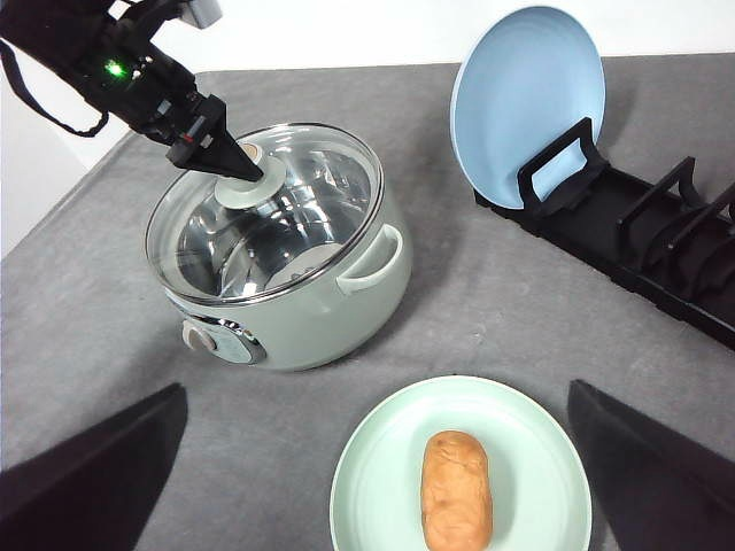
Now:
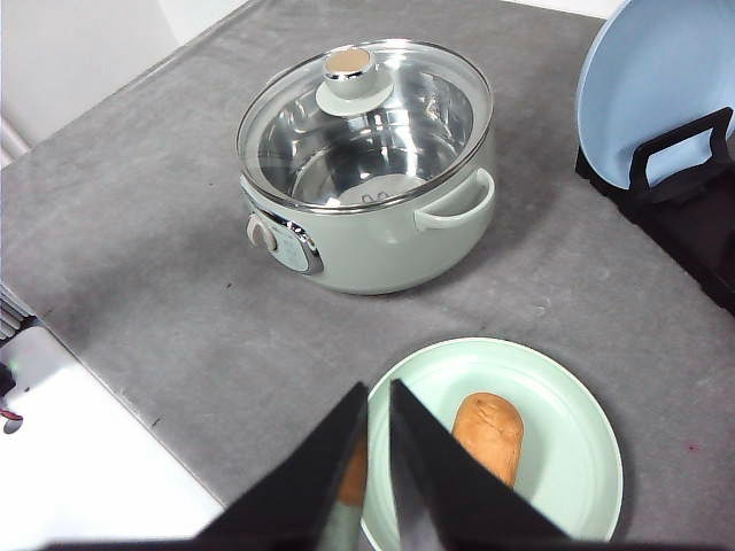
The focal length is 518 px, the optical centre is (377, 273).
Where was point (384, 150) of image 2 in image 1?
[299, 227]
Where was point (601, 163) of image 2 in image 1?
[493, 191]
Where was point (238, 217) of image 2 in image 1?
[174, 325]
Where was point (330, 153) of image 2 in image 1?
[248, 243]
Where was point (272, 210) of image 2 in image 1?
[202, 313]
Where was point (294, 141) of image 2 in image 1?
[210, 242]
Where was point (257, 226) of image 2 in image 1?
[192, 331]
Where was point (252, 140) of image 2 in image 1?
[167, 252]
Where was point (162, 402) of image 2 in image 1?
hidden
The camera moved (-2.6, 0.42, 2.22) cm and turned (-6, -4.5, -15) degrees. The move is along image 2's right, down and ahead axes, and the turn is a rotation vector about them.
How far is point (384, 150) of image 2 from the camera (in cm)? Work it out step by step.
Same point in image 1: (299, 227)
Lens distortion: small
Without the rotation = (299, 227) rotated by (6, 4.5, 15) degrees = (361, 159)
Disparity in x = 361 - 384 = -23 px
Pixels from centre = 361 - 377 = -16 px
Depth = (focal length * move right - pixels from centre * move ahead) / disparity = (518 * (-2.6) - (-16) * 2.22) / (-23) = (-1346.8 - (-35.52)) / (-23) = -1311.28 / (-23) = 57.0 cm
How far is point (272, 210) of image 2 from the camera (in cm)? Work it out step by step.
Same point in image 1: (202, 313)
Lens distortion: small
Without the rotation = (202, 313) rotated by (6, 4.5, 15) degrees = (248, 219)
Disparity in x = 248 - 272 = -24 px
Pixels from centre = 248 - 377 = -129 px
Depth = (focal length * move right - pixels from centre * move ahead) / disparity = (518 * (-2.6) - (-129) * 2.22) / (-24) = (-1346.8 - (-286.38)) / (-24) = -1060.42 / (-24) = 44.2 cm
